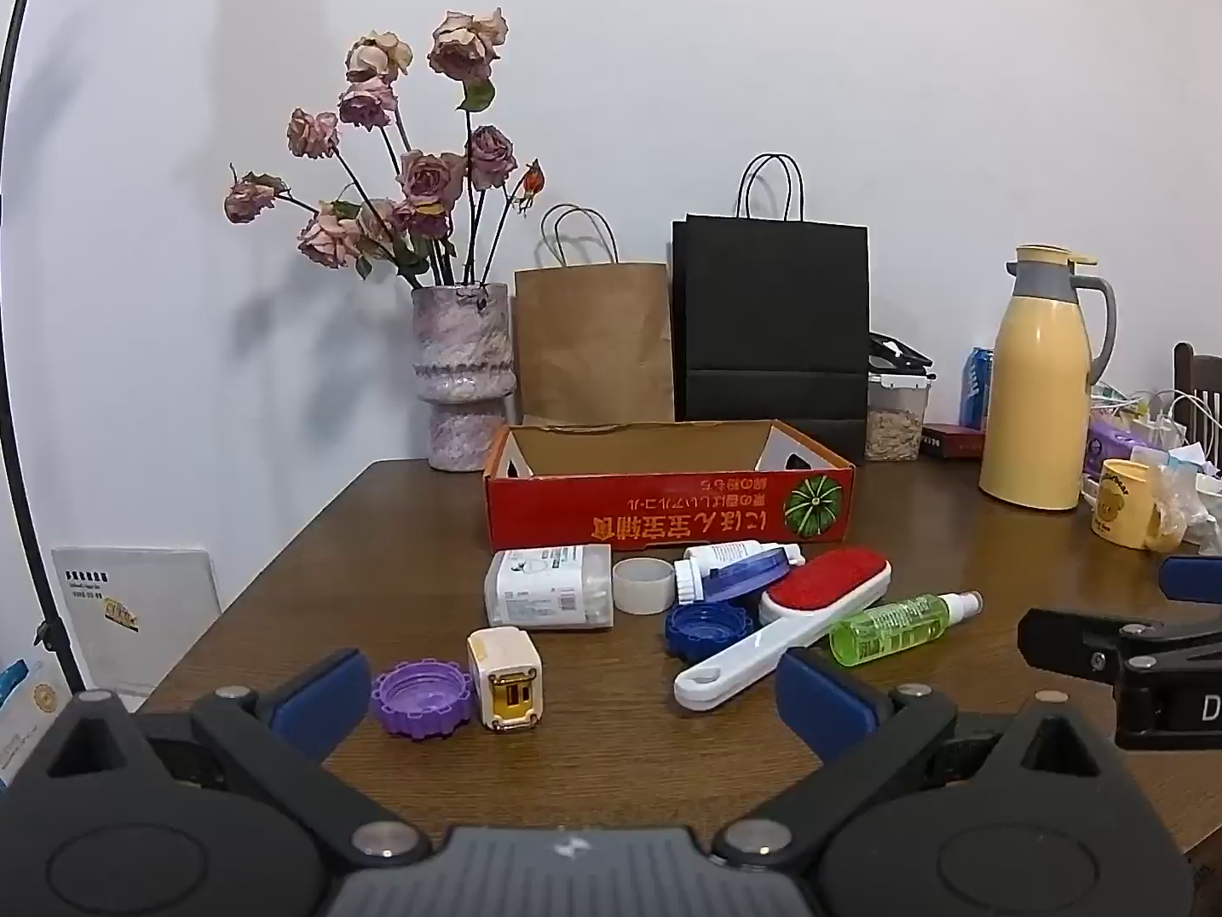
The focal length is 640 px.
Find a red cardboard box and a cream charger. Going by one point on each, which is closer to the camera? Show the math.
Red cardboard box: at (668, 511), depth ≈ 53.5 cm
Cream charger: at (504, 678), depth ≈ 30.8 cm
Depths: 30.8 < 53.5
Answer: cream charger
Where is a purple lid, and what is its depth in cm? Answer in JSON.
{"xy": [423, 700], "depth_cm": 32.0}
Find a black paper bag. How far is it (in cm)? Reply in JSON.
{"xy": [770, 328], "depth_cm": 76.2}
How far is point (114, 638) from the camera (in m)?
1.01
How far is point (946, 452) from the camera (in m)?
0.81
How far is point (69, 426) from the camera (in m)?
0.89
